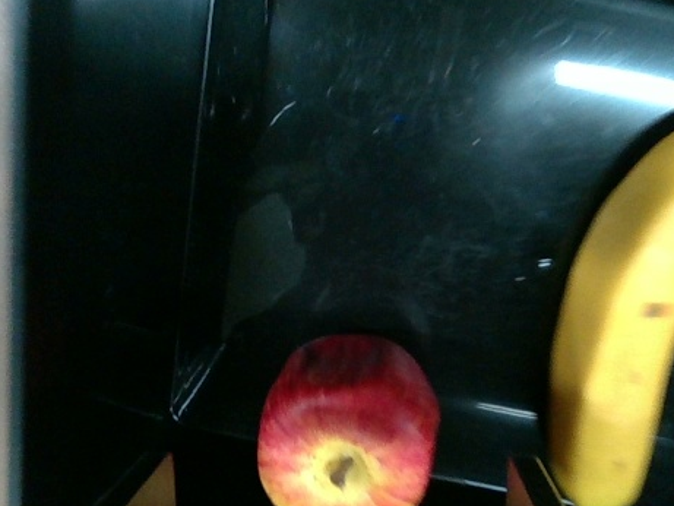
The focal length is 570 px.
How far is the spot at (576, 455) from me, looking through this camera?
213 mm
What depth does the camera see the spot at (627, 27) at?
203 mm
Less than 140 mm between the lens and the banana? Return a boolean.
false
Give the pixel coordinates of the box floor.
(415, 176)
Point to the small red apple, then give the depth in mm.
(347, 437), 189 mm
